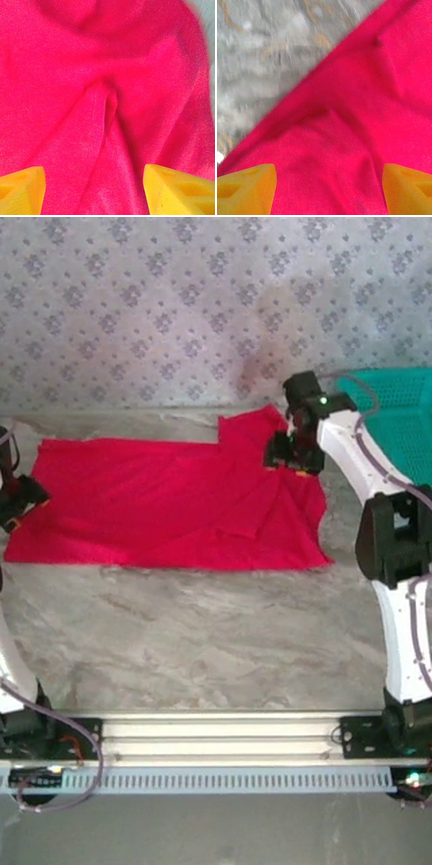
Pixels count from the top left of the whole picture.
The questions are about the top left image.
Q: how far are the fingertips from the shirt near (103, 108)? Roughly 8.4 cm.
